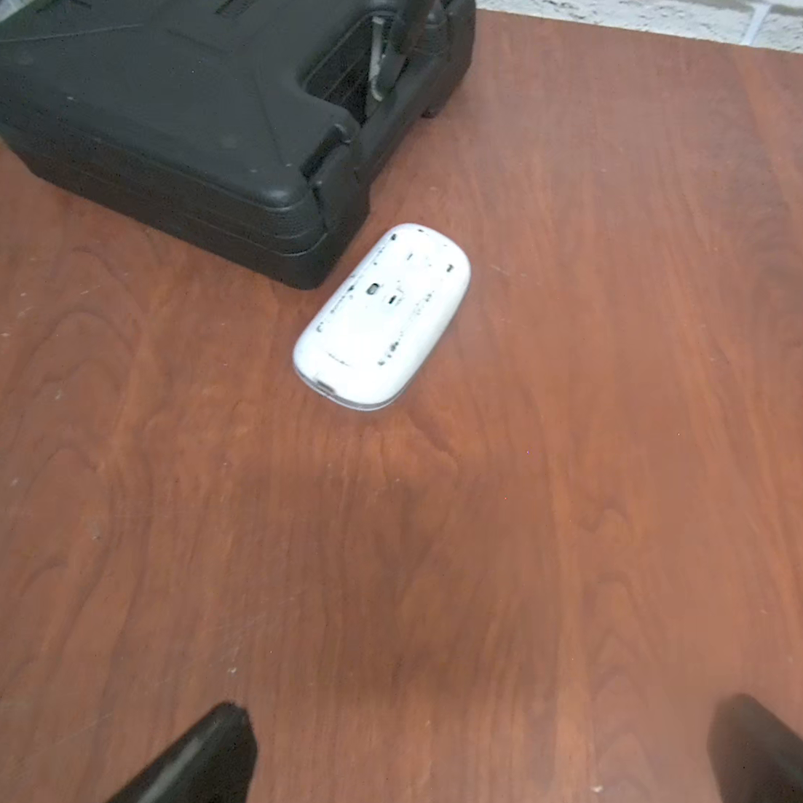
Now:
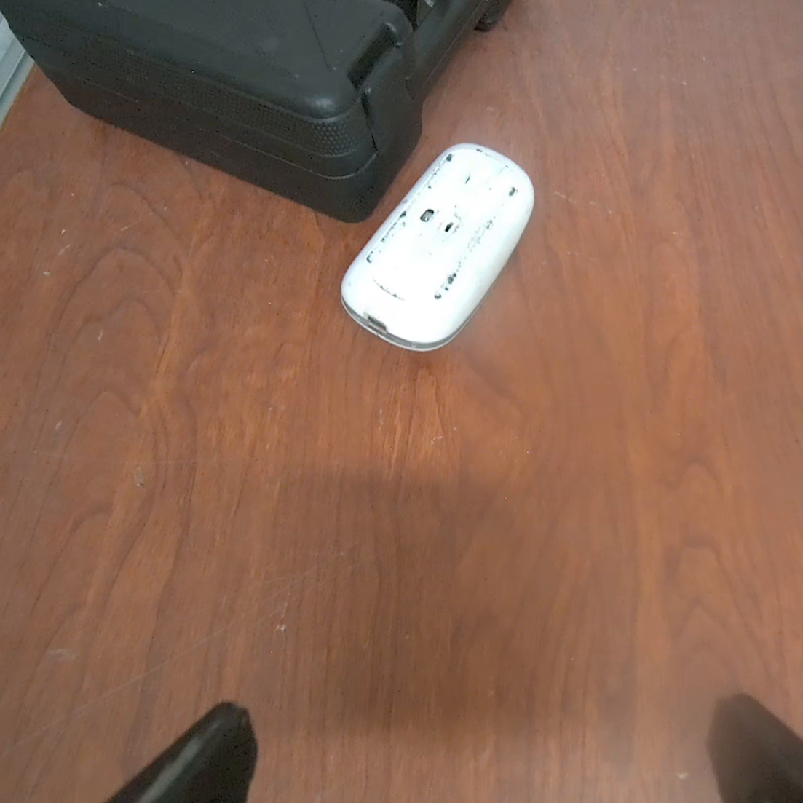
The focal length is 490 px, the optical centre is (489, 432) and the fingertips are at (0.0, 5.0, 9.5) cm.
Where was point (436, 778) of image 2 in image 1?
out of view
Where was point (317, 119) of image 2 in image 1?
[272, 208]
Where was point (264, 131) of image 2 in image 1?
[223, 213]
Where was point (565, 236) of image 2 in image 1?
[498, 305]
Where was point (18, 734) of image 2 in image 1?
out of view
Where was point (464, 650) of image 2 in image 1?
[403, 684]
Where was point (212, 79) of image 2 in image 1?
[175, 168]
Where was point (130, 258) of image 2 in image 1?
[90, 321]
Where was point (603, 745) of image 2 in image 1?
[528, 766]
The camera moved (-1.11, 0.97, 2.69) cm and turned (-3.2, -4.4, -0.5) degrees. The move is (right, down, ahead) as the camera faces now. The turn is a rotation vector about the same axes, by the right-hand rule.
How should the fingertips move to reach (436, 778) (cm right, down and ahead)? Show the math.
Same point in image 1: out of view, so can't triangulate
Estimated depth: about 17.2 cm
Right of the camera: about -1.9 cm
Down from the camera: about 11.4 cm
From the fingertips = (right, down, depth) - fingertips = (-1.9, 11.4, 17.2) - (0.0, 5.0, 9.5) = (-1.9, 6.4, 7.7) cm
Would closing now pinch that exact spot? no
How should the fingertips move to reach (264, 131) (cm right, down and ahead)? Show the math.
Same point in image 1: (223, 213)
Lens distortion: small
Without the rotation = (223, 213) rotated by (3.2, 4.4, 0.5) degrees = (266, 186)
Parallax in y = 186 - 131 = 55 px
Pixels from centre = 186 - 432 = -246 px
Depth = (focal length * move down - pixels from centre * move ahead) / parallax = (490 * 0.97 - (-246) * 2.69) / 55 = (475.3 - (-661.74)) / 55 = 1137.04 / 55 = 20.7 cm
Right of the camera: about -9.5 cm
Down from the camera: about -12.0 cm
From the fingertips = (right, down, depth) - fingertips = (-9.5, -12.0, 20.7) - (0.0, 5.0, 9.5) = (-9.5, -17.0, 11.2) cm
Would closing now pinch that exact spot? no
